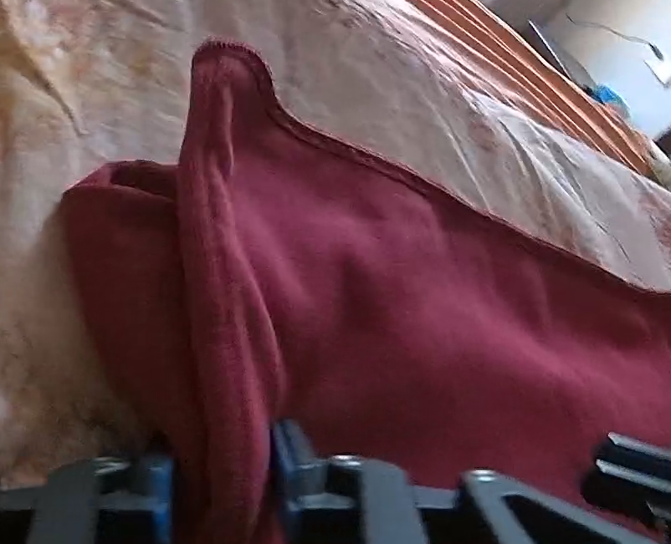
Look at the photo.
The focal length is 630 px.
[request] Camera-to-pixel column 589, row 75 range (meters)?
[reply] approximately 2.326 m
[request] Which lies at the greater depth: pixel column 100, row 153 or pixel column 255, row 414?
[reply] pixel column 100, row 153
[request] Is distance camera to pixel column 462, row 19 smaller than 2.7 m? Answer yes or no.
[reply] yes
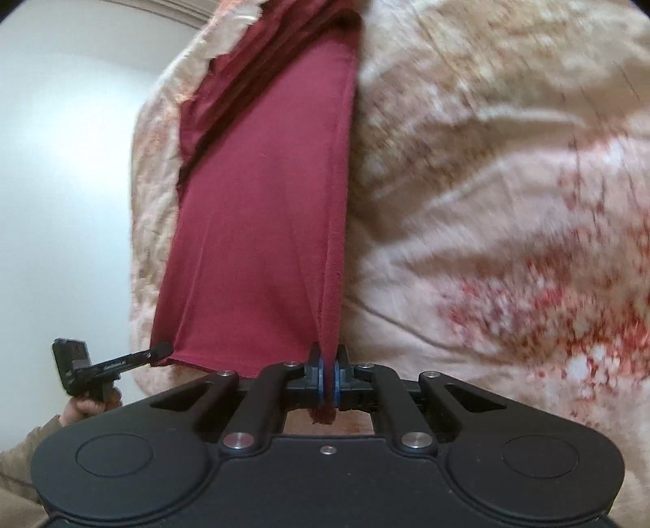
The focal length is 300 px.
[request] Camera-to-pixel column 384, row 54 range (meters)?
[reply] approximately 0.212 m
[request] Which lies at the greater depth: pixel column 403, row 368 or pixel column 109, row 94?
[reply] pixel column 109, row 94
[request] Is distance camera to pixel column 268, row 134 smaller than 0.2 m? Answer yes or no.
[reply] no
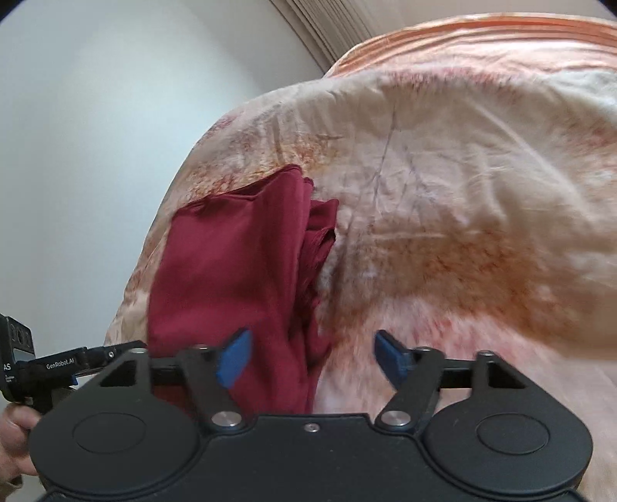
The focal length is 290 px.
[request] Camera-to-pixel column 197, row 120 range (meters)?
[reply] approximately 1.299 m
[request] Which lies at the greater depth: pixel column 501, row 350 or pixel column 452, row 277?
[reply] pixel column 452, row 277
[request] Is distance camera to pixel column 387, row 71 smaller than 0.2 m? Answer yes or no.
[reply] no
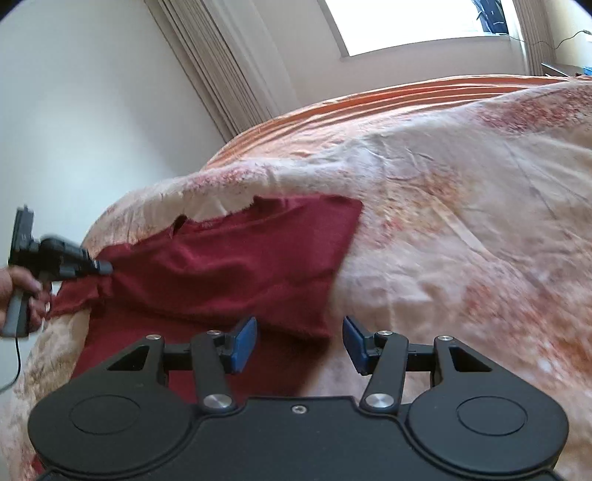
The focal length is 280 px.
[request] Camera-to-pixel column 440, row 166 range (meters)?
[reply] approximately 0.312 m
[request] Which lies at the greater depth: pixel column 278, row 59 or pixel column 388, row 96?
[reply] pixel column 278, row 59
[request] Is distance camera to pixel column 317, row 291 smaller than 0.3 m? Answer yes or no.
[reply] yes
